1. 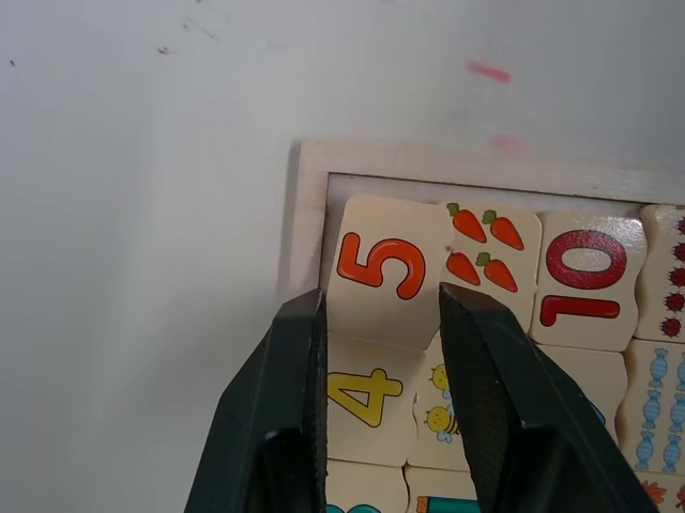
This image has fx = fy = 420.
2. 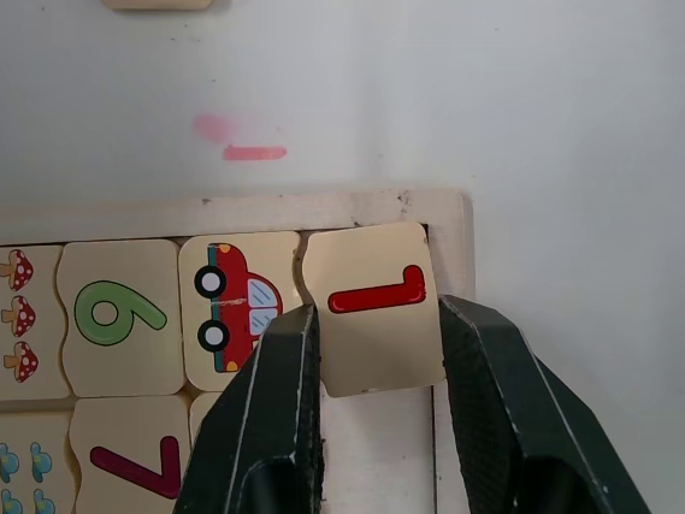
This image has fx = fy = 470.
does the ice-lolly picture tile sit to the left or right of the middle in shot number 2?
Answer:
left
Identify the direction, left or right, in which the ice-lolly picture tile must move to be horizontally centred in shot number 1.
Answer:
left
